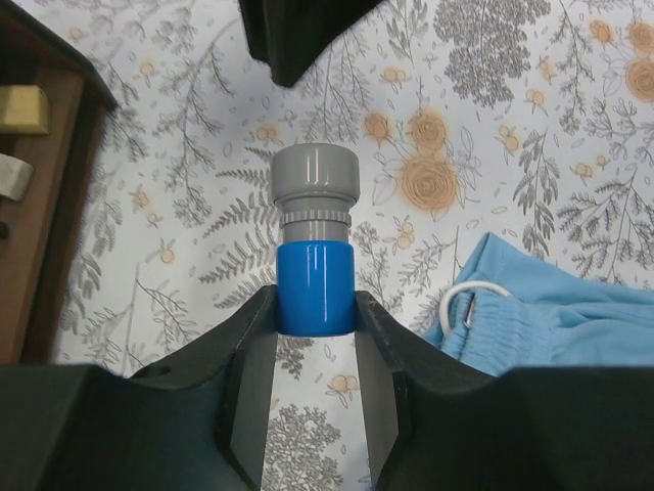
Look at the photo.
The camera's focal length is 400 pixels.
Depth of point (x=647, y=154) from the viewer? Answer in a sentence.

The distance from the camera to point (x=647, y=154) is 0.321 meters.

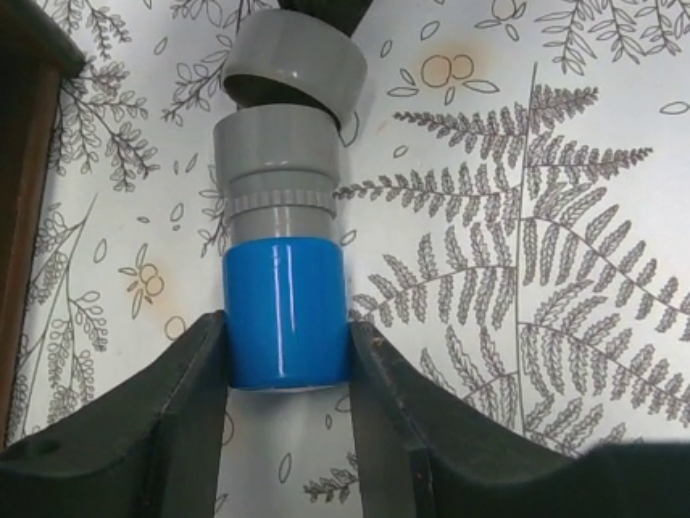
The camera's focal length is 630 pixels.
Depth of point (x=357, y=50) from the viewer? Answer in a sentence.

The distance from the camera to point (x=357, y=50) is 0.146 meters.

